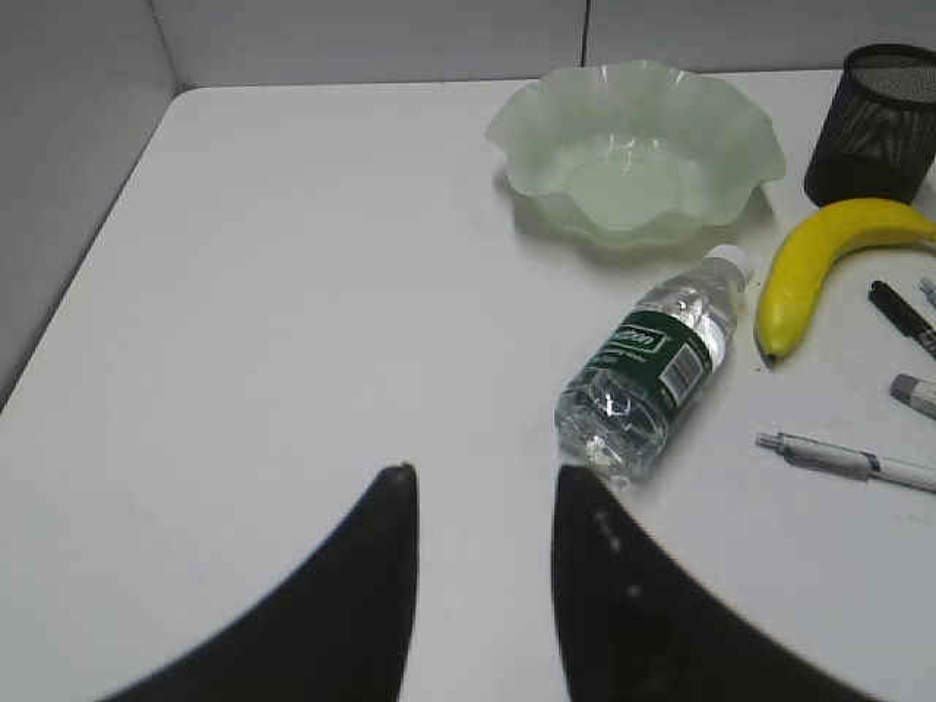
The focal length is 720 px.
If the gripper closed right now aiming at the white-and-grey click pen at 850,459, on which side of the white-and-grey click pen at 850,459, from the camera's view, would the gripper close, right or left?
[a] right
[b] left
[b] left
Which direction, left or right, would the white-and-grey click pen at 850,459 travel in this view if relocated to the gripper's other side?
[a] right
[b] left
[b] left
When the gripper slides sideways to push the grey-ended eraser at 916,394, which side of the gripper leads, right or left, from the camera's view?
[a] right
[b] left
[a] right
From the viewpoint of someone looking out from the camera, is the grey-ended eraser at 916,394 on their left or right?
[a] right
[b] left
[a] right
